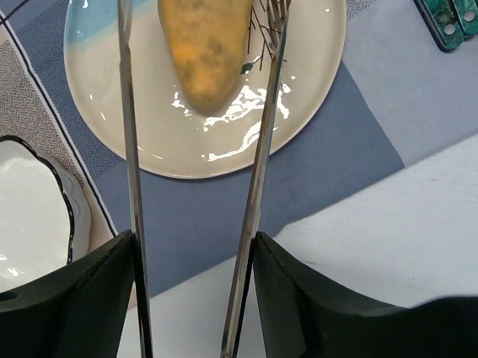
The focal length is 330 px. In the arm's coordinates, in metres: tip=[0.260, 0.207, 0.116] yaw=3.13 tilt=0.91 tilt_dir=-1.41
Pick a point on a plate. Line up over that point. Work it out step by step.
Plate: pixel (185, 143)
Spot straight below the gripper: (229, 225)
Offset right in the image ≈ -0.033 m
Offset up in the image ≈ 0.061 m
Image right, in the arm's axes = (cos(yaw), sin(yaw)) = (cos(3.13), sin(3.13)) = (-1.000, 0.012)
Image up, in the arm's axes = (-sin(yaw), cos(yaw)) = (-0.012, -1.000)
Move = offset right × image right + offset up × image up = -0.033 × (-1.000, 0.012) + 0.061 × (-0.012, -1.000) = (0.032, -0.061) m
Goal = tip + move = (0.260, 0.207) + (0.032, -0.061) = (0.292, 0.146) m
Length of the move = √(0.032² + (-0.061)²) = 0.069 m
Lined up before the move (within 0.02 m)? 0.069 ≥ 0.02, so no
